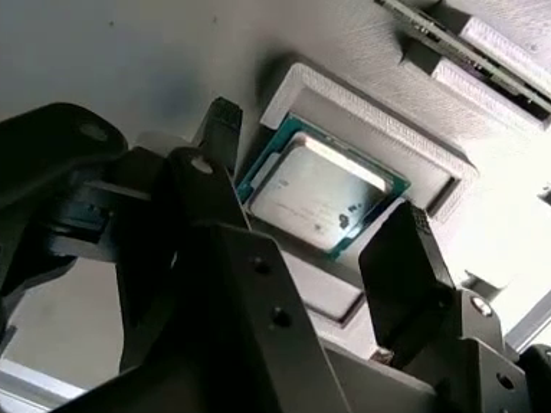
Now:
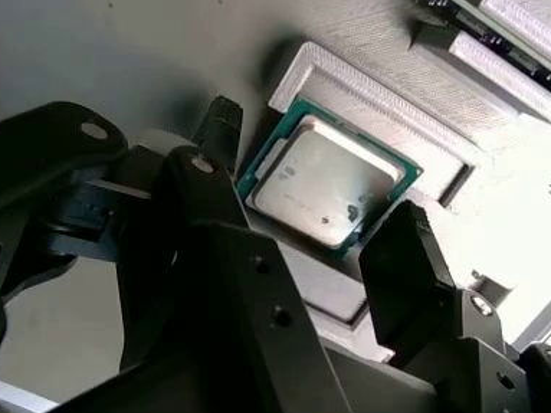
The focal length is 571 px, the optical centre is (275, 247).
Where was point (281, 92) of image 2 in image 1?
[272, 110]
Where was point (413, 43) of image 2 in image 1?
[403, 59]
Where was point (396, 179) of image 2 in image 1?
[384, 191]
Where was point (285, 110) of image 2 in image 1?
[277, 126]
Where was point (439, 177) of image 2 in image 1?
[427, 189]
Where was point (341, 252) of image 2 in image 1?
[334, 255]
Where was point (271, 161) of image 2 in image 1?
[265, 173]
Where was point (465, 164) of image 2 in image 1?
[451, 177]
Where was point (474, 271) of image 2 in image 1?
[466, 271]
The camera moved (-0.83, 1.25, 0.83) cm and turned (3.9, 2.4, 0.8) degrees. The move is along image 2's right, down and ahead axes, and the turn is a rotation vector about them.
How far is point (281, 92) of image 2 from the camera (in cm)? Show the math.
Same point in image 1: (272, 110)
Lens distortion: small
With the camera's turn undone = (272, 110) rotated by (-3.9, -2.4, -0.8) degrees = (247, 151)
Parallax in y = 151 − 92 = 59 px
Pixels from centre = 151 − 247 = -96 px
Depth = (focal length × move down − pixels from centre × move ahead) ÷ parallax = (571 × 1.25 − (-96) × 0.83) ÷ 59 = (713.75 − (-79.68)) ÷ 59 = 793.43 ÷ 59 = 13.4 cm
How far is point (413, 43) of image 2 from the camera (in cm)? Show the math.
Same point in image 1: (403, 59)
Lens distortion: small
With the camera's turn undone = (403, 59) rotated by (-3.9, -2.4, -0.8) degrees = (374, 101)
Parallax in y = 101 − 43 = 58 px
Pixels from centre = 101 − 247 = -146 px
Depth = (focal length × move down − pixels from centre × move ahead) ÷ parallax = (571 × 1.25 − (-146) × 0.83) ÷ 58 = (713.75 − (-121.18)) ÷ 58 = 834.93 ÷ 58 = 14.4 cm
